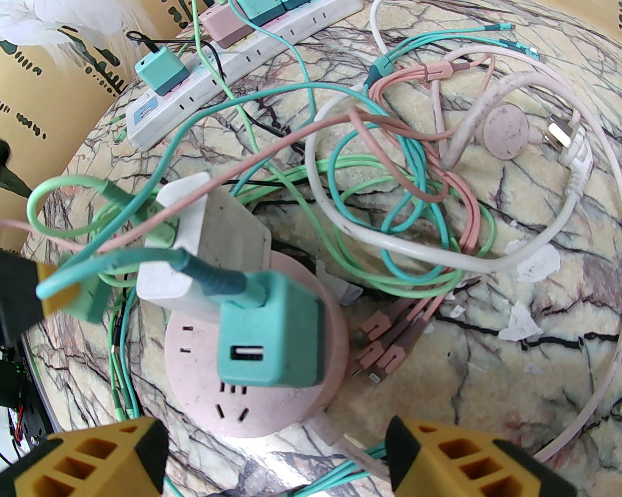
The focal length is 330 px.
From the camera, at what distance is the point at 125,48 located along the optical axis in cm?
48.0

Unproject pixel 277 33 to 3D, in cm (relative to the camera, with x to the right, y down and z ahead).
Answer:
(-0.2, -22.0, 27.2)

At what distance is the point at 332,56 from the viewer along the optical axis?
26.0cm

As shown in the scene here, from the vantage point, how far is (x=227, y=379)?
103 mm

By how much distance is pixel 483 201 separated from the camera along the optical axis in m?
0.16

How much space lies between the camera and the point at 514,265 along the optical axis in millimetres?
137

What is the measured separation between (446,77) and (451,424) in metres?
0.23

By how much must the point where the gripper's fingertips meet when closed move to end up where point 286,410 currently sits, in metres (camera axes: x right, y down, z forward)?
(0.001, 0.022, 0.044)

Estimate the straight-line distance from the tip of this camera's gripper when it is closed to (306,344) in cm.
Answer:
3.1

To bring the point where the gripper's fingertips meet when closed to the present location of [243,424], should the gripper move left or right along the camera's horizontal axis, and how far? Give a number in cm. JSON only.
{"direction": "left", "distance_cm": 2.0}

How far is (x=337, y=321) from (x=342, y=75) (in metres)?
0.21

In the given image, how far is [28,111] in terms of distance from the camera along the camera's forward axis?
39.4 centimetres

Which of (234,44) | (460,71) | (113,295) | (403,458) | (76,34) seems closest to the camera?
(403,458)

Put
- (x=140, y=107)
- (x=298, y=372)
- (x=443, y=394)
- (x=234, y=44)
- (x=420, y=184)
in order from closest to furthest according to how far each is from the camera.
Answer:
(x=298, y=372) → (x=443, y=394) → (x=420, y=184) → (x=234, y=44) → (x=140, y=107)

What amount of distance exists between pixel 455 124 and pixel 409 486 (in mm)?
208

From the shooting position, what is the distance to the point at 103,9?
1.306 feet

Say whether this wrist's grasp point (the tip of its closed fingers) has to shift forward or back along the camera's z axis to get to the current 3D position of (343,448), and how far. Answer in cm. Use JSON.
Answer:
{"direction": "forward", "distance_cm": 3.9}

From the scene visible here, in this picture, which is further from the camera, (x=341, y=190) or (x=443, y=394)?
(x=341, y=190)

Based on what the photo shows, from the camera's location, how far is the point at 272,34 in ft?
0.78

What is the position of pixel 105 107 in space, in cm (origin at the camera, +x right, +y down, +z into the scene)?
(-33.5, -27.9, 51.2)

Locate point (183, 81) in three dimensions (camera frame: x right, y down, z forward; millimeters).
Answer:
(-101, -178, 296)

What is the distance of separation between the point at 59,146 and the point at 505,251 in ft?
2.15

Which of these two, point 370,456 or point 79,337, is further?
point 79,337

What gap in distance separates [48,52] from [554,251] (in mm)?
704

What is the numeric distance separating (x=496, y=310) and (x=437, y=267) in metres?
0.04

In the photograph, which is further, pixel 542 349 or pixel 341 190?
pixel 341 190

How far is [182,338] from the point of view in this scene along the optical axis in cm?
17.2
